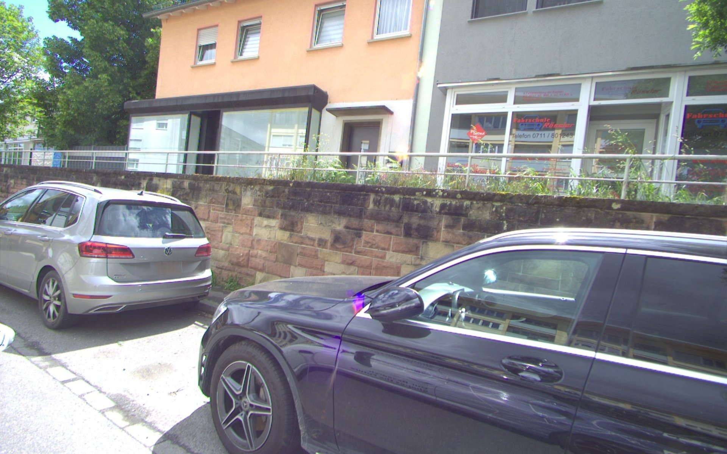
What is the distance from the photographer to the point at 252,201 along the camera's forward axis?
6127 millimetres

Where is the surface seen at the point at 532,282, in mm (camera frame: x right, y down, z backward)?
(726, 189, -1622)

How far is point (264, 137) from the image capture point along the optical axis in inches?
434

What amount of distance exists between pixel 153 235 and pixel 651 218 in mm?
5210

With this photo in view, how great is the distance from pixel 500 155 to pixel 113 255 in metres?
4.39

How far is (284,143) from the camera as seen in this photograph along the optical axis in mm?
10420

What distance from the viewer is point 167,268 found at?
455 centimetres

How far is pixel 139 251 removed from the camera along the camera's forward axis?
4.18 meters

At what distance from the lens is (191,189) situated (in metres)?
6.94

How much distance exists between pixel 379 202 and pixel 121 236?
297 cm

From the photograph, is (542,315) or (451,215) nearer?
(542,315)

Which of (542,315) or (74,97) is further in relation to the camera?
(74,97)

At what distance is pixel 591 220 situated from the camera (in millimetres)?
3687

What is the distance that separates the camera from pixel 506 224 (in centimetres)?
410

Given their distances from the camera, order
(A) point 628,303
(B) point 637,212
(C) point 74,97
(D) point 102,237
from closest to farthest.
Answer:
(A) point 628,303, (B) point 637,212, (D) point 102,237, (C) point 74,97

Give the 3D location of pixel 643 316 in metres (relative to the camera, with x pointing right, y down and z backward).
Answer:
(1.11, 0.30, -1.49)

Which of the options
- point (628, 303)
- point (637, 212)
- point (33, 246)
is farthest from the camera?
point (33, 246)

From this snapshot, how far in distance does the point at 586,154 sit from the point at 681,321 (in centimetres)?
311

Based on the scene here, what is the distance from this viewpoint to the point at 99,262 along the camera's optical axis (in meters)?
3.93

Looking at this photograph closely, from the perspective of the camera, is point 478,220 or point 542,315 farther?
point 478,220

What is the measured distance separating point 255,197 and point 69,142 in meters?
14.8

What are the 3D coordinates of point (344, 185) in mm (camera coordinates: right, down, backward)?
(-300, -725, -5414)

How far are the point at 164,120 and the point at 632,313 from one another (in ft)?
47.3
